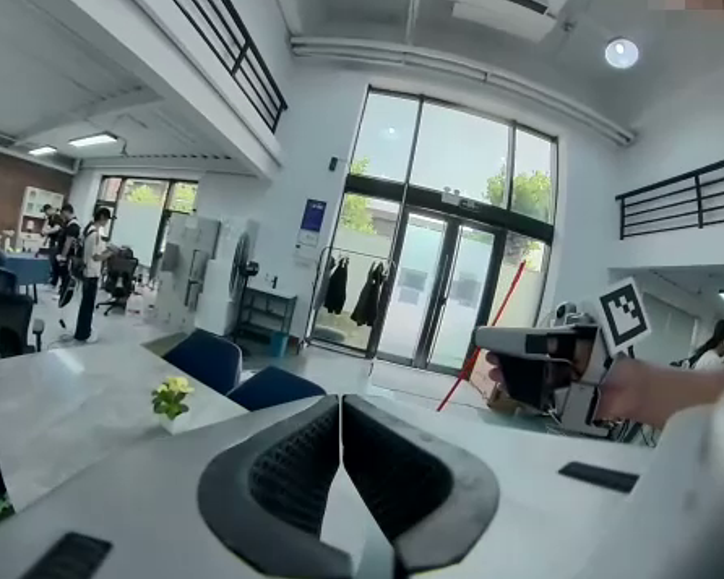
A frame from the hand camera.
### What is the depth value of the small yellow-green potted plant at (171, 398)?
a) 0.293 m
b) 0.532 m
b) 0.532 m

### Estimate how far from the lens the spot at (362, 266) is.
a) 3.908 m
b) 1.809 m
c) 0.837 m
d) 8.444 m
a) 3.908 m

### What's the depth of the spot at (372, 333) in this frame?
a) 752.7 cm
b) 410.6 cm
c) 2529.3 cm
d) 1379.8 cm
b) 410.6 cm

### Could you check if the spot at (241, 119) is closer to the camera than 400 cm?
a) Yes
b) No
a) Yes

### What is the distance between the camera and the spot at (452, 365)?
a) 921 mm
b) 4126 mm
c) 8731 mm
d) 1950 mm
b) 4126 mm

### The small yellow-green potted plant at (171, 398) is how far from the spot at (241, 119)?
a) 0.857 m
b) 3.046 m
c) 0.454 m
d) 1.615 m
b) 3.046 m

